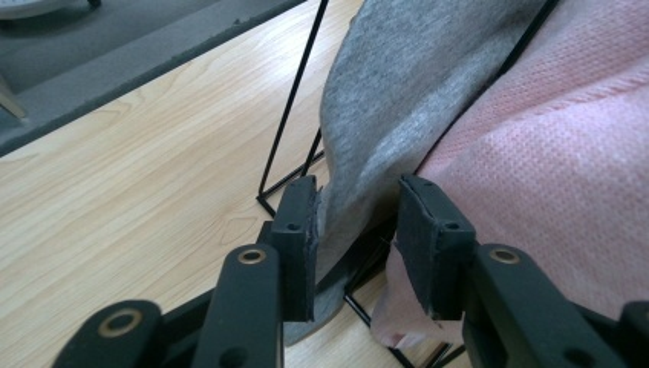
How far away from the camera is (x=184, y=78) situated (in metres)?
0.32

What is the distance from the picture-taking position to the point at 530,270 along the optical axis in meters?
0.06

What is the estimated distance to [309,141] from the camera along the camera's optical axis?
27.8 cm

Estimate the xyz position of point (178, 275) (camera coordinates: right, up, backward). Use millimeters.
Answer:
(-98, -61, -221)

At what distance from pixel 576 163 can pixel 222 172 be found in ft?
0.76

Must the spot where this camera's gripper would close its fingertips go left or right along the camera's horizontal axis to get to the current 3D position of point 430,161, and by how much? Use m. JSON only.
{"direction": "right", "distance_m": 0.026}

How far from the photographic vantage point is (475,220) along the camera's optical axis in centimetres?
10.2

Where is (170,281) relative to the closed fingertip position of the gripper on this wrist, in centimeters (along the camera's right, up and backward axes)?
(-11.2, -5.7, -10.5)

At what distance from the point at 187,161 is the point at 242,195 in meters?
0.06

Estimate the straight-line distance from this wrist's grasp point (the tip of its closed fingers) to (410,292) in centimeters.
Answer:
5.0

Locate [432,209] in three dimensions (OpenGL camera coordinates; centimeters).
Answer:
(2.6, -0.6, -8.0)

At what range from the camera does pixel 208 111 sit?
297 millimetres

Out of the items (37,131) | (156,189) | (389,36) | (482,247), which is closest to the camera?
(482,247)

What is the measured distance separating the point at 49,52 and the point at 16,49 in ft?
0.43

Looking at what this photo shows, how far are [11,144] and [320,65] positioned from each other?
1.18 metres

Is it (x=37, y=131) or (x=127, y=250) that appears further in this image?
(x=37, y=131)

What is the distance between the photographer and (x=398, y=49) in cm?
9.5

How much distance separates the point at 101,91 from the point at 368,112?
1.33m

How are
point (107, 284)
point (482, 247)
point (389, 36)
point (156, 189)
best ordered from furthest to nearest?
point (156, 189) > point (107, 284) > point (389, 36) > point (482, 247)

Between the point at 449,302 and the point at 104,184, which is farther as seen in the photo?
the point at 104,184

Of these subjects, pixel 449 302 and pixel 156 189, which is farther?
pixel 156 189

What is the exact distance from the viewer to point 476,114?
109 millimetres

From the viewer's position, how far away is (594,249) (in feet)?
0.27

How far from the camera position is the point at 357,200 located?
0.337 feet

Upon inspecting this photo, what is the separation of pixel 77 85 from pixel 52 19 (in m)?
0.45

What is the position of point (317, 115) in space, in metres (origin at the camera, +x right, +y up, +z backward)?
(-0.007, 0.060, -0.293)

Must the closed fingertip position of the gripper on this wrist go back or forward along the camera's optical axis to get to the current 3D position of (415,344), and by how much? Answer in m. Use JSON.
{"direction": "forward", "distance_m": 0.078}
